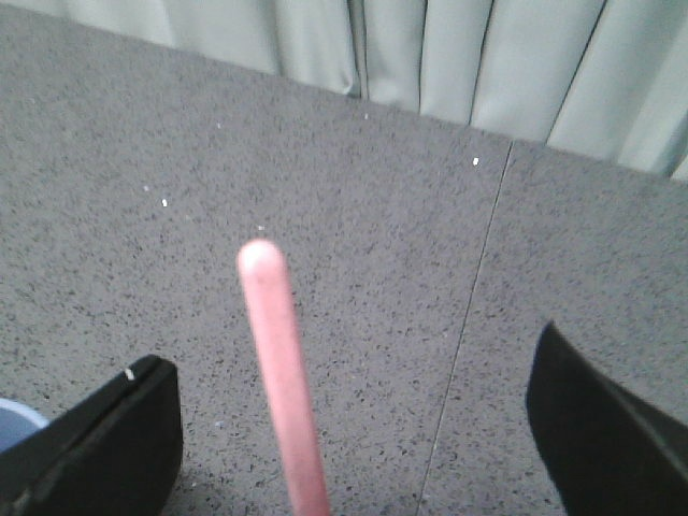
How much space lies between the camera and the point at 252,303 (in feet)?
0.275

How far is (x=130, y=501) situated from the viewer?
0.094 m

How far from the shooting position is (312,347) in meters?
0.316

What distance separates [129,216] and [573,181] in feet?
1.165

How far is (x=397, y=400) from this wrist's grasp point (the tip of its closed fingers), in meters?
0.191

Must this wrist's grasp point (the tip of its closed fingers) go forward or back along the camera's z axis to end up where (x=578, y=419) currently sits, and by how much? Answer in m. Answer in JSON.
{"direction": "back", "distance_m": 0.023}

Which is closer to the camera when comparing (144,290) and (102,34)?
(144,290)

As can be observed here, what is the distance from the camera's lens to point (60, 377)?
0.292 meters

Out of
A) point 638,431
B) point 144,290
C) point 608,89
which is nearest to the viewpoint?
point 638,431

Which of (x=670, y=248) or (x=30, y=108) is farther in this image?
(x=30, y=108)

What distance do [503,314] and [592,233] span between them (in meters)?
0.117

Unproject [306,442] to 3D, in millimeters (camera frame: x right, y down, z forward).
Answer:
(-6, 33, 90)

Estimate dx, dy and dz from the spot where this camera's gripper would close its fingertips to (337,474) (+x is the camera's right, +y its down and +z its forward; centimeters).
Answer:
(-0.5, 8.2, 14.9)

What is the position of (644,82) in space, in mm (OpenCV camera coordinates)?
(243, -131, 427)

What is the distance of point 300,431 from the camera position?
8.9cm

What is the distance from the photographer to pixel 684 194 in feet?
1.469

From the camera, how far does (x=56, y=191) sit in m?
0.392

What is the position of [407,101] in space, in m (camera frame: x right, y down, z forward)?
(0.063, -0.135, 0.499)

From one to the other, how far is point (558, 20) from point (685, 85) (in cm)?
11.5

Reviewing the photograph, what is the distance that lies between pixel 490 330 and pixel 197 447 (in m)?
0.187

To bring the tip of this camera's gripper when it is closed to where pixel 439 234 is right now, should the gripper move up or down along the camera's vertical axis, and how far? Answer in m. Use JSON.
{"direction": "up", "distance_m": 0.040}

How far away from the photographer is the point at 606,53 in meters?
0.411

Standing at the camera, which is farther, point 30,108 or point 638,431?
point 30,108

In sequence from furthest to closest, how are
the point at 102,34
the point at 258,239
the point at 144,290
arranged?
the point at 102,34 > the point at 258,239 > the point at 144,290

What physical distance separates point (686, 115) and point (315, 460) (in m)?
0.465

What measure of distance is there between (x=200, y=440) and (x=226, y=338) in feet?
0.205

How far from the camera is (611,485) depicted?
0.084 meters
